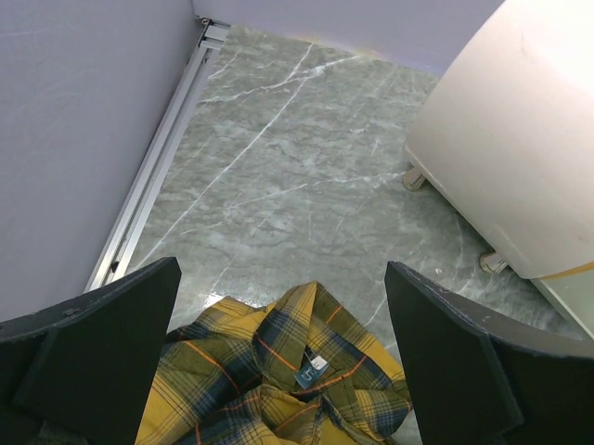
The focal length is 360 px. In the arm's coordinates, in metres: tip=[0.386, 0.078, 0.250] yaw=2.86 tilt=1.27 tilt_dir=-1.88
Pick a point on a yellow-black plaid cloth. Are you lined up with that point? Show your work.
Yellow-black plaid cloth: at (225, 388)
Spot straight below the gripper: (273, 325)
Error right in the picture ≈ -0.038 m
Error up in the picture ≈ -0.054 m
Picture right, in the arm's axes = (cos(yaw), sin(yaw)) = (cos(2.86), sin(2.86)) = (-0.961, 0.278)
Picture up, in the arm's axes = (-sin(yaw), cos(yaw)) = (-0.278, -0.961)
Move = error right × picture right + error up × picture up = -0.038 × (-0.961, 0.278) + (-0.054) × (-0.278, -0.961) = (0.052, 0.041) m
Target = tip + move = (0.386, 0.078) + (0.052, 0.041) = (0.438, 0.119) m
Distance to move = √(0.052² + 0.041²) = 0.066 m
Lined up (within 0.02 m)? 0.066 ≥ 0.02, so no
